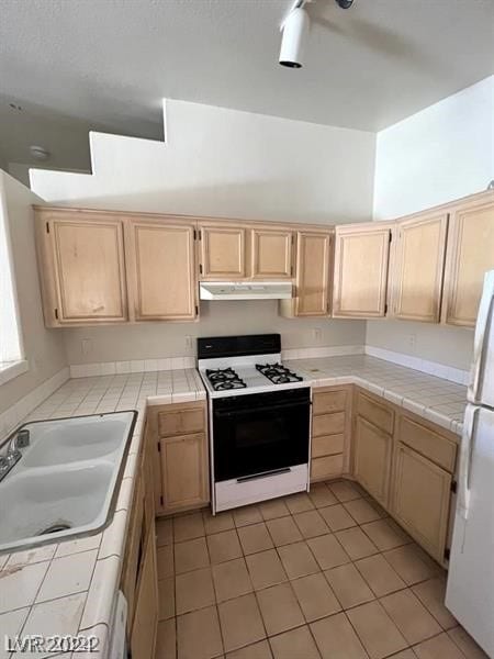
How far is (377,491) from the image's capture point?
2195 mm

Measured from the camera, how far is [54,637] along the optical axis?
1.94 feet

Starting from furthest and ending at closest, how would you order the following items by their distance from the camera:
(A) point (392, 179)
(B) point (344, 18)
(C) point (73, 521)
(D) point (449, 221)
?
(A) point (392, 179), (D) point (449, 221), (B) point (344, 18), (C) point (73, 521)

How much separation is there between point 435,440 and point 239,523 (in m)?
1.41

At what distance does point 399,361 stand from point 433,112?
1962 millimetres

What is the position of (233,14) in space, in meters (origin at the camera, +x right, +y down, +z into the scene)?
(-0.07, -1.51, 1.44)

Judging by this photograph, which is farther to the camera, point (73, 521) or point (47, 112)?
point (47, 112)

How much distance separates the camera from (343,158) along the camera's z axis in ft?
8.88

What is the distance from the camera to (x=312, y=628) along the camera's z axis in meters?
1.47

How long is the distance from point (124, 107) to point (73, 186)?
0.72 meters

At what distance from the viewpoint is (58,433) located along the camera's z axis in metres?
1.56

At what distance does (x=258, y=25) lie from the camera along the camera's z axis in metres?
1.51

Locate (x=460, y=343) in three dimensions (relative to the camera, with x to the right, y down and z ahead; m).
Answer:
(1.54, 0.10, 2.16)

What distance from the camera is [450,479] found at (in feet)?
5.32

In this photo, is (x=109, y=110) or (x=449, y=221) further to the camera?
(x=109, y=110)

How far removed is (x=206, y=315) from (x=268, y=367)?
686 mm

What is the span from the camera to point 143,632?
107cm

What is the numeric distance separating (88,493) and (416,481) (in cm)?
182

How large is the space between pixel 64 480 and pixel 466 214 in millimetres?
2455

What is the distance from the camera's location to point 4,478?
3.69 feet

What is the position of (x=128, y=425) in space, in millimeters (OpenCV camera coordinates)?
(-610, 496, 1547)

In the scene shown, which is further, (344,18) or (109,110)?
(109,110)

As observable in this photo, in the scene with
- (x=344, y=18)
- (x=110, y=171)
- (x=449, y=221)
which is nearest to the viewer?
(x=344, y=18)
